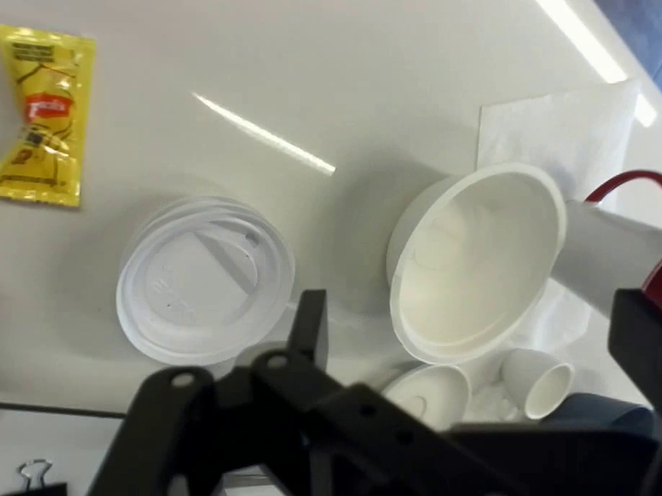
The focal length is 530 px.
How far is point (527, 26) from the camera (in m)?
0.367
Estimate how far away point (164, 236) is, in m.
0.278
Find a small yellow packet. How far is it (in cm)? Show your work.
Location: (49, 117)
Endpoints: (29, 201), (46, 31)
Apparent size = √((46 − 29)² + (201 − 31)²) = 171 px
Actual size ≈ 7.5 cm
Distance = focal length × actual size / apparent size = 530 × 7.5 / 171 = 23.2 cm
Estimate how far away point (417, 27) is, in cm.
32.3
